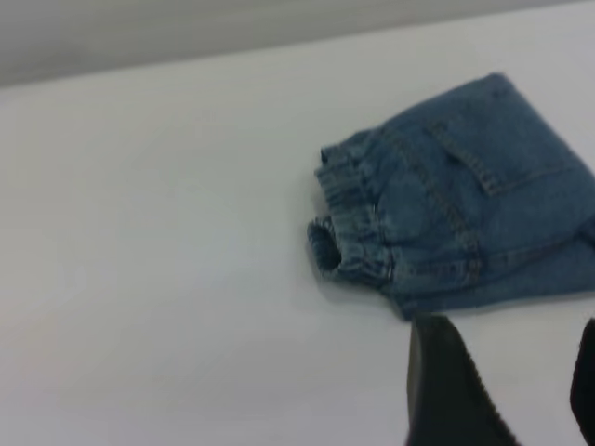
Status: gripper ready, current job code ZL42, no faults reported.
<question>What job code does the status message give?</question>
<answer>ZL42</answer>
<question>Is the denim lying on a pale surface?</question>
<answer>Yes, it is</answer>
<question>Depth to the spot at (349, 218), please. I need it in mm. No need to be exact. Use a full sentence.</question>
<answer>The camera is separated from the spot at (349, 218) by 545mm.</answer>
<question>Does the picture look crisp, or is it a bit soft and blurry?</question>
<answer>A bit soft and blurry</answer>
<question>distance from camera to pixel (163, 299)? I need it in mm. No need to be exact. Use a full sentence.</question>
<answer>Measured from the camera, pixel (163, 299) is 523mm away.</answer>
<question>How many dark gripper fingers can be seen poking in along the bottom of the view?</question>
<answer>Two</answer>
